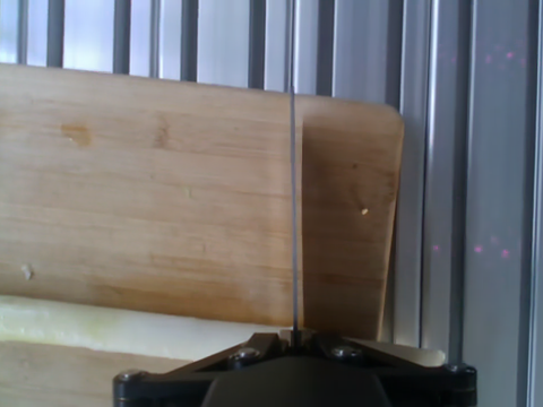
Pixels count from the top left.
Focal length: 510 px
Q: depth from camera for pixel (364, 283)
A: 10.9 in
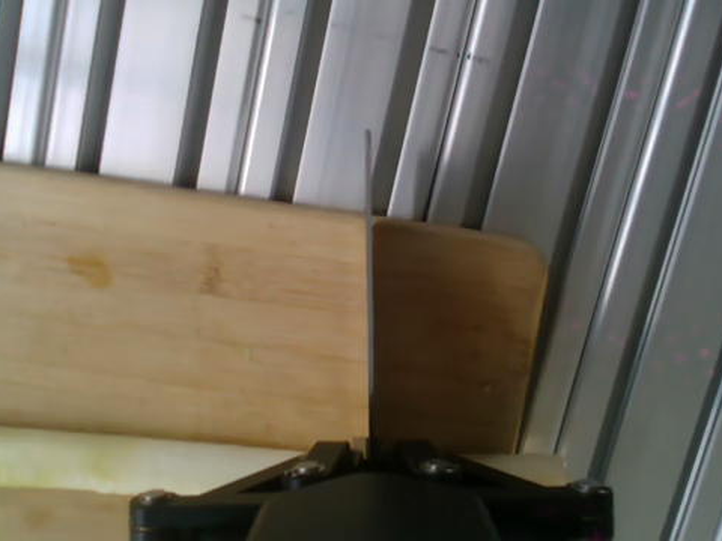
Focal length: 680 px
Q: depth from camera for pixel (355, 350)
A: 10.9 in
